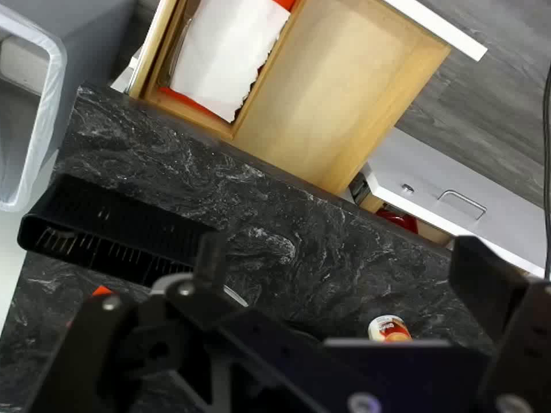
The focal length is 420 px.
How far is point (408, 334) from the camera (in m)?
0.799
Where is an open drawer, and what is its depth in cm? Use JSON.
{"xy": [338, 74], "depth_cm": 68.9}
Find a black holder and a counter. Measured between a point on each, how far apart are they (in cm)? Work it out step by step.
Black holder: pixel (131, 217), depth ~ 60.4 cm
Counter: pixel (188, 155), depth ~ 60.2 cm
Offset across the image ~ 12.1 cm
Depth offset = 60.4 - 60.2 = 0.2 cm
Straight-line distance = sqrt(offset across the image**2 + depth offset**2) = sqrt(12.1**2 + 0.2**2) = 12.1 cm
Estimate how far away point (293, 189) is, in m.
0.635
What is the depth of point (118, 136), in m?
0.585
